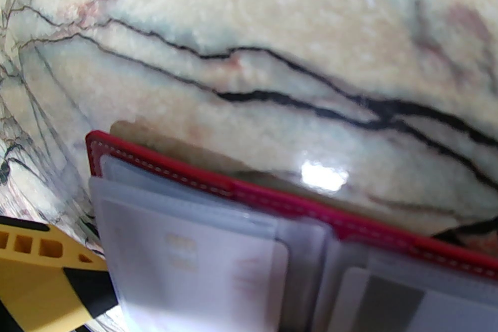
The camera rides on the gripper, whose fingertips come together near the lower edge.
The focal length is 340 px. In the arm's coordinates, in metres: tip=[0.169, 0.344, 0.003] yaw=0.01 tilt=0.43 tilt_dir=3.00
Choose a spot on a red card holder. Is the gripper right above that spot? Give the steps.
Red card holder: pixel (447, 256)
Going straight down, the gripper lands at: (298, 319)
Offset right in the image ≈ 0.033 m
Offset up in the image ≈ 0.038 m
Image right, in the arm's axes = (cos(yaw), sin(yaw)) = (cos(0.01), sin(0.01)) = (1.000, 0.010)
Image up, in the arm's axes = (-sin(yaw), cos(yaw)) = (-0.010, 1.000)
Move = offset right · image right + offset up · image up = 0.033 · (1.000, 0.010) + 0.038 · (-0.010, 1.000) = (0.033, 0.038) m
Target = tip + move = (0.169, 0.344) + (0.033, 0.038) = (0.202, 0.382) m
Length of the move = √(0.033² + 0.038²) = 0.050 m
Lined up (within 0.02 m)? 0.050 ≥ 0.02, so no
